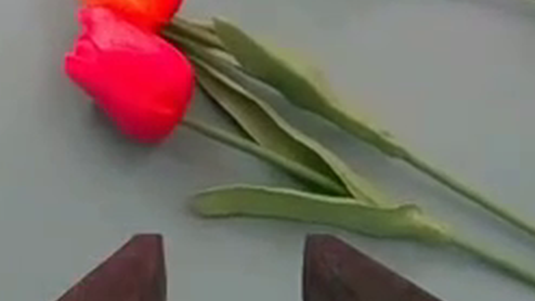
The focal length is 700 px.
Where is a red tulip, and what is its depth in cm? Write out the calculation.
Pixel: (126, 68)
Edge pixels: (74, 46), (185, 109)
Size in pixels = sqrt((185 - 74)^2 + (109 - 46)^2) = 128 px
Physical size: about 4.1 cm
Distance = focal length * physical size / size in pixels = 700 * 4.1 / 128 = 22.4 cm
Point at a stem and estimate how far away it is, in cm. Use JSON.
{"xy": [503, 263], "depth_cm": 27.1}
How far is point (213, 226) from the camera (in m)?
0.240
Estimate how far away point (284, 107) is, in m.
0.268
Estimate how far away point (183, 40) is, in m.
0.257
